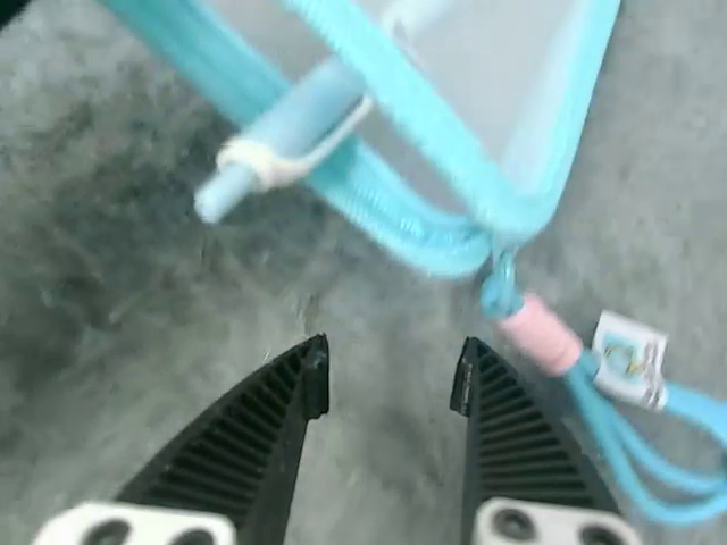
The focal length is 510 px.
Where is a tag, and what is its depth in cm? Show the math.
Pixel: (627, 358)
Opposite edges: (620, 399), (645, 323)
Size in pixels = √((645 - 620)² + (399 - 323)²) = 80 px
Real size ≈ 3.1 cm
Distance from the camera = focal length · real size / size in pixels = 510 · 3.1 / 80 = 19.8 cm
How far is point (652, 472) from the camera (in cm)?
19.0
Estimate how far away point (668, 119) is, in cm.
21.8
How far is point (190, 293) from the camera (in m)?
0.169
